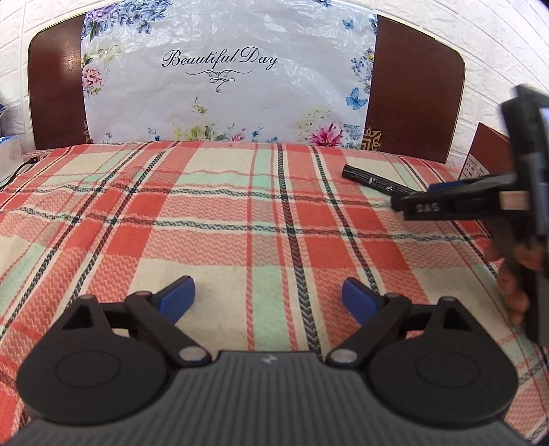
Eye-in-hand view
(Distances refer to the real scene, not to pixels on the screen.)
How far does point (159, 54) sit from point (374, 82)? 330 mm.
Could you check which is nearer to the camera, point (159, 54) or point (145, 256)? Point (145, 256).
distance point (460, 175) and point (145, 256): 426 mm.
